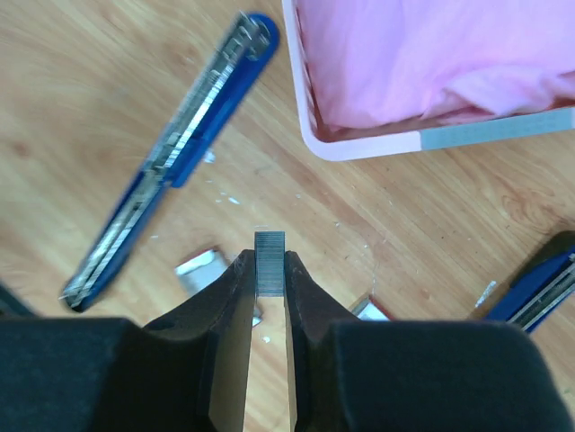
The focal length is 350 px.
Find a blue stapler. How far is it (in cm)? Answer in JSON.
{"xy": [250, 42], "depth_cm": 25.2}
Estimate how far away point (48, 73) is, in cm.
29.7
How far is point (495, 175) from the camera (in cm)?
27.0
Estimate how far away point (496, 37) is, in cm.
21.0
